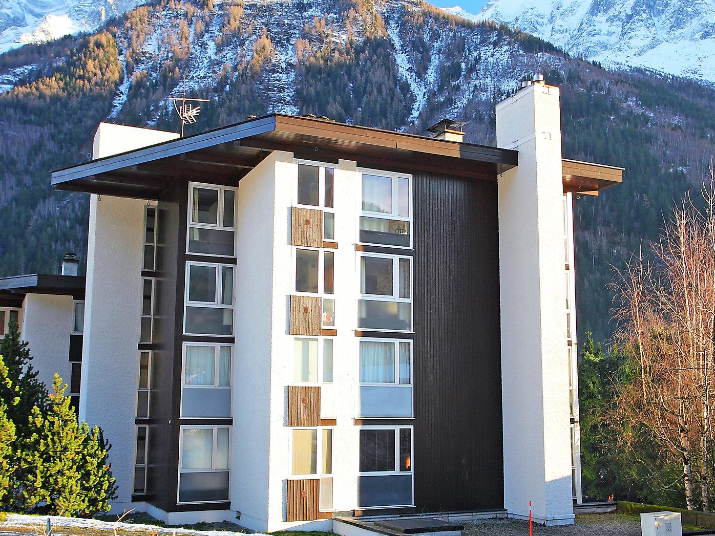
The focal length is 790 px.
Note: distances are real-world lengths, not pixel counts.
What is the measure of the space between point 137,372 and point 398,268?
7692 mm

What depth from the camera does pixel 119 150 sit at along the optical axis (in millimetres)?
22199

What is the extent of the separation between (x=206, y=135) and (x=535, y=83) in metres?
7.87

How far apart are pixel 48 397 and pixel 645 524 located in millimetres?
13326

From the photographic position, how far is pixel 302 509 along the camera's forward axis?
16774mm

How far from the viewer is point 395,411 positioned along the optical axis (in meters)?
18.1

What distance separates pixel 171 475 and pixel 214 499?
119 cm

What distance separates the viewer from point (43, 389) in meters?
19.3

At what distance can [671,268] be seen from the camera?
981 inches

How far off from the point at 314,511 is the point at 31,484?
605 centimetres

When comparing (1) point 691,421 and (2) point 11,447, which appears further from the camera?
(1) point 691,421

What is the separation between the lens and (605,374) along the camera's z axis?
99.9ft

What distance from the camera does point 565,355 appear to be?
17.8 metres

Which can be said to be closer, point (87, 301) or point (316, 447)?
point (316, 447)

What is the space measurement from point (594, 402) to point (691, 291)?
8.90 m

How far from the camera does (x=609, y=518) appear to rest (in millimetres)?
18094

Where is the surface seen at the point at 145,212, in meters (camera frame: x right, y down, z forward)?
(-5.78, -1.51, 21.80)

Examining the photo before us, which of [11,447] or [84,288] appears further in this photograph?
[84,288]

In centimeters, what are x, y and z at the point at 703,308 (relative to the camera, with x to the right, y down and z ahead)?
(777, 90, 1737)

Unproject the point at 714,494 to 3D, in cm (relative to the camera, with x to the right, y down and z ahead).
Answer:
(1104, 699, 2375)

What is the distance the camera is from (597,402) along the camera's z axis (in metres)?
29.8
